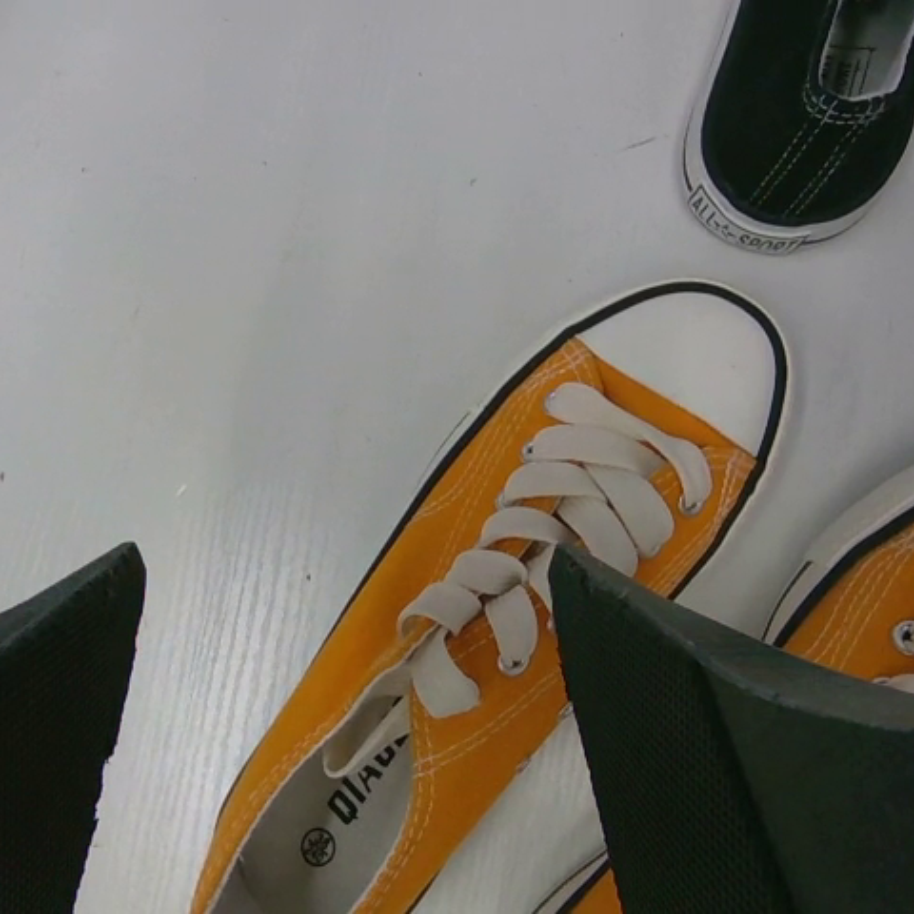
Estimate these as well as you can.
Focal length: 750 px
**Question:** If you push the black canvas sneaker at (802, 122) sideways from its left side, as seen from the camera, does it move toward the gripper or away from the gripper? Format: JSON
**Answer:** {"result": "away from the gripper"}

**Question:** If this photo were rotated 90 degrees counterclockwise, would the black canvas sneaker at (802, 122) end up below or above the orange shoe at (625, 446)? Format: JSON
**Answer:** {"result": "above"}

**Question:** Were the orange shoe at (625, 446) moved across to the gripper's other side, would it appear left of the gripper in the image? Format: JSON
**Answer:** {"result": "yes"}

